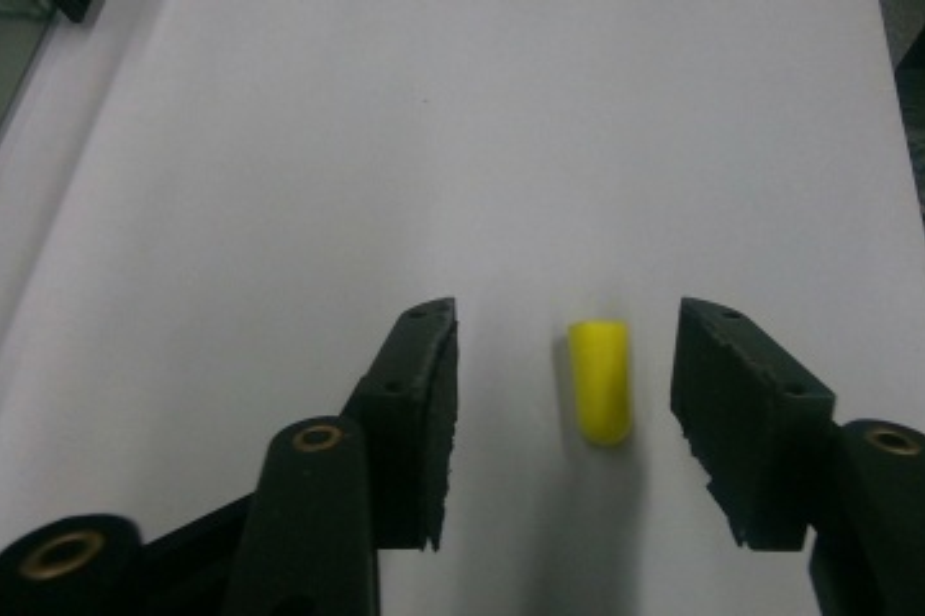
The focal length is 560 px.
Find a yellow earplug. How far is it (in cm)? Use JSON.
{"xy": [599, 381], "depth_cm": 11.4}
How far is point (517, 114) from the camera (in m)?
0.145
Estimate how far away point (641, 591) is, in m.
0.112
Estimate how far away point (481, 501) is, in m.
0.115
